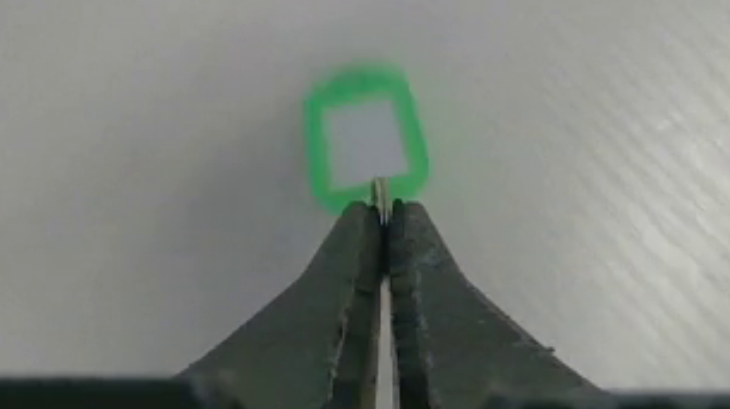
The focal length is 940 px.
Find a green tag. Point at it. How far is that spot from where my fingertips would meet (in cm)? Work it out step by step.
Where the fingertips would meet: at (391, 223), depth ≈ 14.9 cm
Green tag: at (360, 111), depth ≈ 19.3 cm
Forward = object depth - fingertip depth = 19.3 - 14.9 = 4.4 cm
Right of the fingertips ≈ -0.6 cm
Down from the fingertips ≈ -1.8 cm
Total distance = sqrt(forward^2 + right^2 + down^2) = sqrt(4.4^2 + (-0.6)^2 + (-1.8)^2) = 4.8 cm
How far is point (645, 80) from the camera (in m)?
0.189
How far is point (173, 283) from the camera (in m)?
0.201
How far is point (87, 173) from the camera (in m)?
0.205
